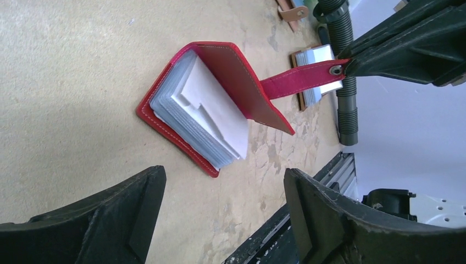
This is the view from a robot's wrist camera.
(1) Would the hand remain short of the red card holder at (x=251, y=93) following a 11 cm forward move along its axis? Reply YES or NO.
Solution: NO
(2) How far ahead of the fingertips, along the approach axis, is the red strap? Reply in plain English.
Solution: Approx. 6.1 cm.
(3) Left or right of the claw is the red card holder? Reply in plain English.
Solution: From what I can see, right.
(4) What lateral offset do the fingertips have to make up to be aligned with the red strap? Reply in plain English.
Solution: 5.8 cm right or so.
